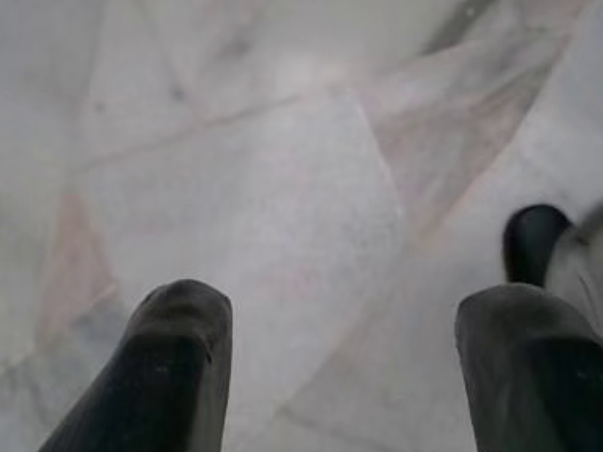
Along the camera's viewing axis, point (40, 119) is 658 millimetres out.
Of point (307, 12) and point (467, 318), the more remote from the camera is point (307, 12).
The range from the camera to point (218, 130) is 642 millimetres.
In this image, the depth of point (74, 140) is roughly 655 millimetres.
